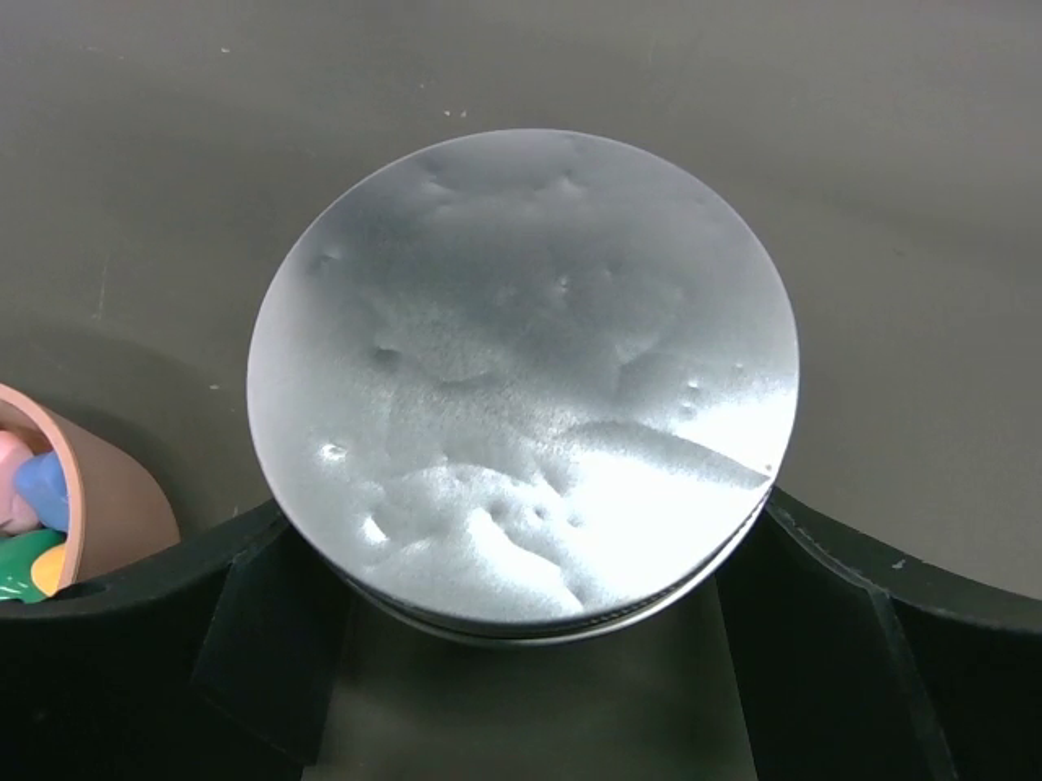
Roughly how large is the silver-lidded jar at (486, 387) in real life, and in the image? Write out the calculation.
Real size ~ 7.8 cm
Opposite edges: (248, 387), (796, 387)
Size in pixels = 796 - 248 = 548 px
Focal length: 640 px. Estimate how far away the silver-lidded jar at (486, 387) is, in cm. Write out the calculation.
Depth = focal length * real size / size in pixels = 640 * 7.8 / 548 = 9.1 cm
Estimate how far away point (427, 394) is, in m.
0.089
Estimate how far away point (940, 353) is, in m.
0.163
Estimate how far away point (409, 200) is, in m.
0.103
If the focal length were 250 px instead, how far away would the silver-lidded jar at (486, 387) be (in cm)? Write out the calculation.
Depth = focal length * real size / size in pixels = 250 * 7.8 / 548 = 3.6 cm
